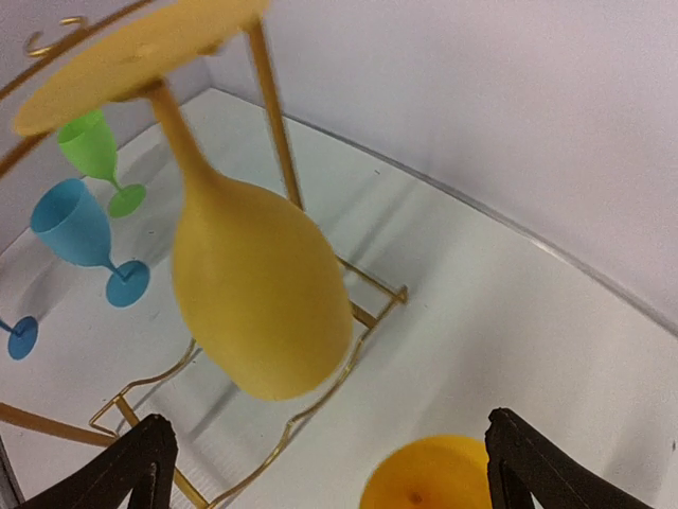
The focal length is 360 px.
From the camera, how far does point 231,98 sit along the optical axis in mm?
696

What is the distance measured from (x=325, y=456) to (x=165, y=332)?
0.237 m

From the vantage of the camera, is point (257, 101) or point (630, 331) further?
point (257, 101)

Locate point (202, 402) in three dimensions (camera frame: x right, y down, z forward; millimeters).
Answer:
(-137, 156, 350)

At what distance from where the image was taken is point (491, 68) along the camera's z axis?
333 millimetres

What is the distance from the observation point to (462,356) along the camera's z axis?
0.351m

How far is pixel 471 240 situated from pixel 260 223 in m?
0.367

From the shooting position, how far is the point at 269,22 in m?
0.502

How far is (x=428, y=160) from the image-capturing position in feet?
1.650

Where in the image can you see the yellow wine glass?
(260, 302)

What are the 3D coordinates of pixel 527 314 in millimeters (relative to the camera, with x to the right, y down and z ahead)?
(220, 67, 367)

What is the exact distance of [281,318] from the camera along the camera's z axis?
0.135 meters

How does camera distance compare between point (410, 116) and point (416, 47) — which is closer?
point (416, 47)

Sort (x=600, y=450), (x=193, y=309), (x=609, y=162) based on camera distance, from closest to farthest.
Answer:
1. (x=193, y=309)
2. (x=600, y=450)
3. (x=609, y=162)

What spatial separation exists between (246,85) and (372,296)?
52.7 cm

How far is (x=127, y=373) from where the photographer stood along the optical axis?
37.4 cm

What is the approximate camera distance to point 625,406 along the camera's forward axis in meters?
0.284

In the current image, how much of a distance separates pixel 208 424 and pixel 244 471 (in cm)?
6.3
